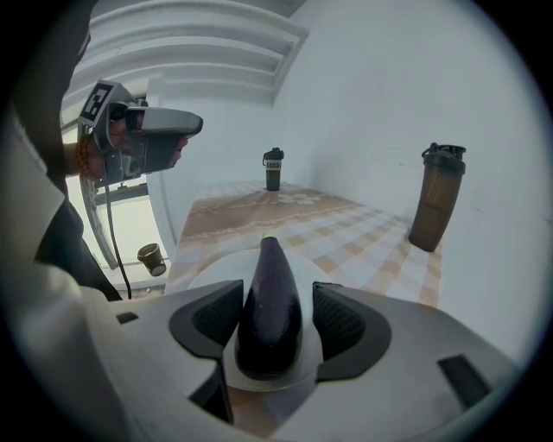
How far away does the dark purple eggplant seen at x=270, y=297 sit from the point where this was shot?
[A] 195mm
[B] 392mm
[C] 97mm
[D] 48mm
[C] 97mm
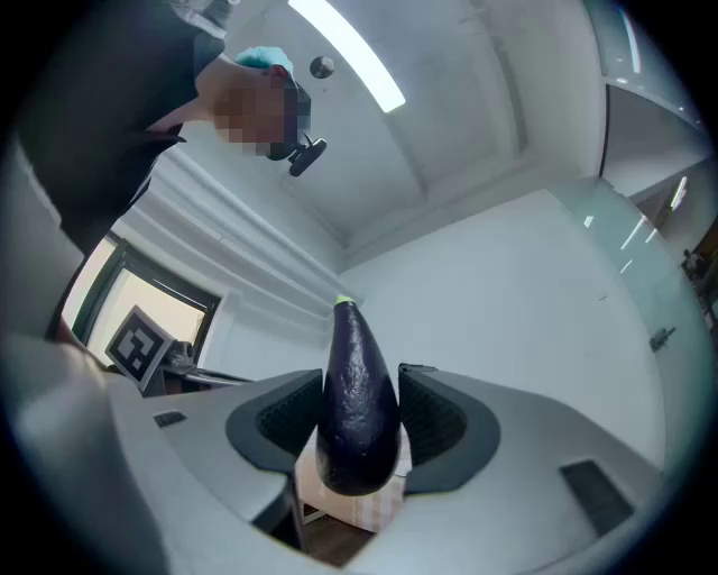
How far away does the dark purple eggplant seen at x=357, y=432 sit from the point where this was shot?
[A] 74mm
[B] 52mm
[A] 74mm
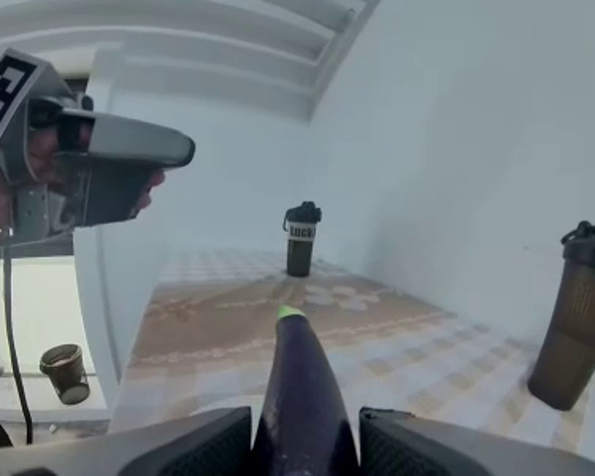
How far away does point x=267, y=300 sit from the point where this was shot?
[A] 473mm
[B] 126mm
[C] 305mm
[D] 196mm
[A] 473mm
